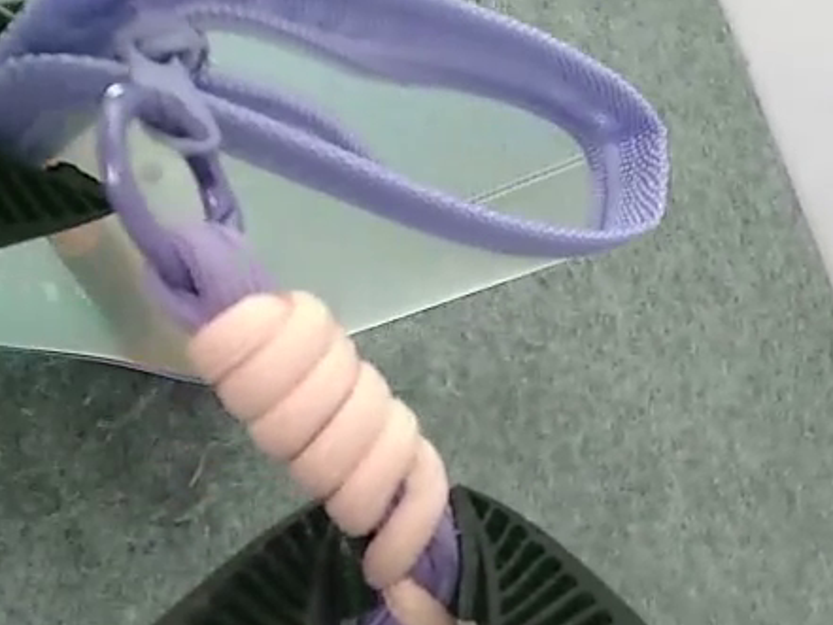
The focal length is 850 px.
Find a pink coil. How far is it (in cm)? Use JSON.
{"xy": [286, 371], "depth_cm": 9.2}
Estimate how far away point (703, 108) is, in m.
0.485
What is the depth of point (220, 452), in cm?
32.6
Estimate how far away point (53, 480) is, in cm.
29.7
